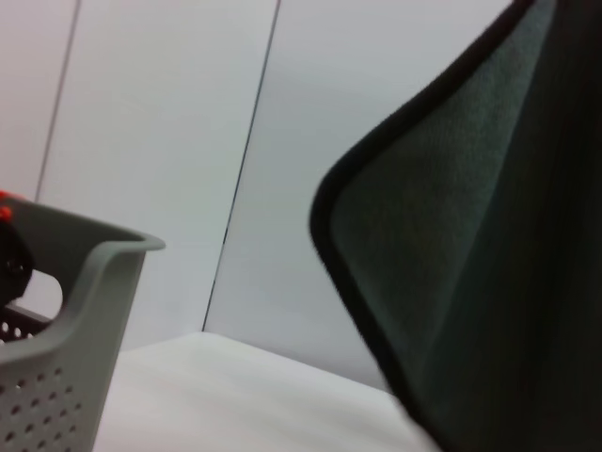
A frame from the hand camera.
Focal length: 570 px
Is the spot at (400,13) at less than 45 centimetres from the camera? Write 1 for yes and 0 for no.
0
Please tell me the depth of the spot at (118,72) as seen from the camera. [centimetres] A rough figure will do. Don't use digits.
Sixty centimetres.
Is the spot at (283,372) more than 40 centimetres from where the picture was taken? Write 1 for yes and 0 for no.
1
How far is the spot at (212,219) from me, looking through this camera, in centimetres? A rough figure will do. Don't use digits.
Eighty-seven centimetres.
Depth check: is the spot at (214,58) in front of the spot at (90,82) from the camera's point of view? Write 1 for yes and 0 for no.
0
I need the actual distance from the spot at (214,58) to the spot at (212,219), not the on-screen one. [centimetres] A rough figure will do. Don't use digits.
Twenty-four centimetres.
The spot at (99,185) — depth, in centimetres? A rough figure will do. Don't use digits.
Sixty-two centimetres.
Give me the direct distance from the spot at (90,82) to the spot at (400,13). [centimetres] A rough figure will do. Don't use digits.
Forty-eight centimetres.
